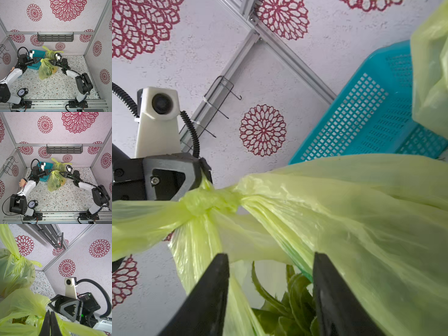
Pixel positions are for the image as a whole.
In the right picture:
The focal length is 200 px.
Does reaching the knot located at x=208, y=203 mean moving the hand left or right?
Left!
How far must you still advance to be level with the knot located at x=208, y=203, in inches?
1.9 inches forward.
